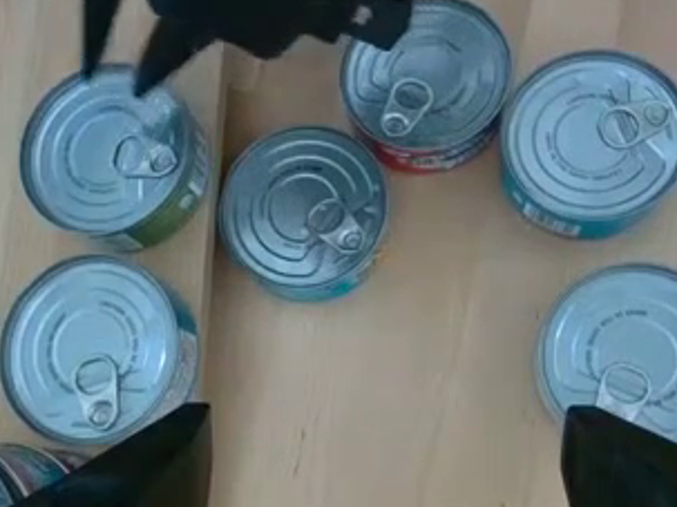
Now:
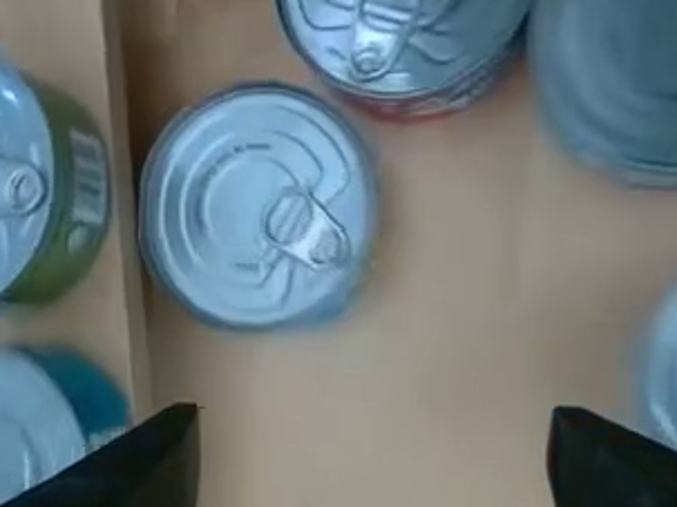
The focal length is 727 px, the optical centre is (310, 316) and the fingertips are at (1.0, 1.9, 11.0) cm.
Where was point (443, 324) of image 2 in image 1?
[418, 306]
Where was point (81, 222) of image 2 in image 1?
[191, 191]
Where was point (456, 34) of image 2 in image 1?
[453, 119]
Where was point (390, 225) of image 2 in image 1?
[393, 233]
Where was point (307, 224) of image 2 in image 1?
[338, 223]
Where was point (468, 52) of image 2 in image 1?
[458, 131]
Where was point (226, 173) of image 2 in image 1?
[288, 181]
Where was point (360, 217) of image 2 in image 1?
[375, 225]
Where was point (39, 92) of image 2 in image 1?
[181, 104]
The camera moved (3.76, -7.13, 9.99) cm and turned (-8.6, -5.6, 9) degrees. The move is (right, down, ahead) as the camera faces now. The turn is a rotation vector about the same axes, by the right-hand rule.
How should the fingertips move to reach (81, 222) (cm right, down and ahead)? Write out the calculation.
Same point in image 1: (191, 191)
Lens distortion: small
Without the rotation = (191, 191) rotated by (8.6, 5.6, -9) degrees = (233, 93)
Disparity in x = 233 - 81 = 152 px
Pixels from centre = 233 - 310 = -77 px
Depth = (focal length · move right - pixels from centre · move ahead) / disparity = (727 · 3.76 - (-77) · 9.99) / 152 = (2733.52 - (-769.23)) / 152 = 3502.75 / 152 = 23.0 cm
Right of the camera = (x - centre x) · depth / focal length = (81 - 310) · 23.0 / 727 = -7.2 cm
Down from the camera = (y - centre y) · depth / focal length = (222 - 316) · 23.0 / 727 = -3.0 cm
From the fingertips = (right, down, depth) - fingertips = (-7.2, -3.0, 23.0) - (1.0, 1.9, 11.0) = (-8.2, -4.9, 12.0) cm
If I closed now, would that point be between the fingertips? no
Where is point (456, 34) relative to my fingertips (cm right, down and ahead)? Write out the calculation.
Same point in image 1: (453, 119)
Lens distortion: small
Without the rotation = (453, 119) rotated by (8.6, 5.6, -9) degrees = (494, -38)
Disparity in y = -38 - 34 = -72 px
Pixels from centre = -38 - 316 = -354 px
Depth = (focal length · move down - pixels from centre · move ahead) / disparity = (727 · (-7.13) - (-354) · 9.99) / (-72) = (-5183.51 - (-3536.46)) / (-72) = -1647.05 / (-72) = 22.9 cm
Right of the camera = (x - centre x) · depth / focal length = (456 - 310) · 22.9 / 727 = 4.6 cm
Down from the camera = (y - centre y) · depth / focal length = (34 - 316) · 22.9 / 727 = -8.9 cm
From the fingertips = (right, down, depth) - fingertips = (4.6, -8.9, 22.9) - (1.0, 1.9, 11.0) = (3.6, -10.8, 11.9) cm
If I closed now, would that point be between the fingertips? no
